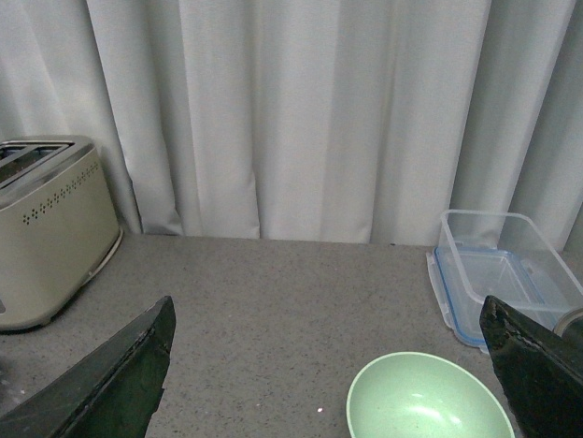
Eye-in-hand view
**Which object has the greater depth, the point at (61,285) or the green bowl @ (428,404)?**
The point at (61,285)

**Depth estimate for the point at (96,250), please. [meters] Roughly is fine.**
0.56 meters

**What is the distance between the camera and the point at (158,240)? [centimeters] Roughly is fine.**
64 centimeters

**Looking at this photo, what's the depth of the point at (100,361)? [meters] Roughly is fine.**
0.07 meters

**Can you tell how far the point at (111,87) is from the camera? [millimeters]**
516 millimeters

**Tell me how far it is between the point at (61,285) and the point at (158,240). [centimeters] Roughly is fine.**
18 centimeters

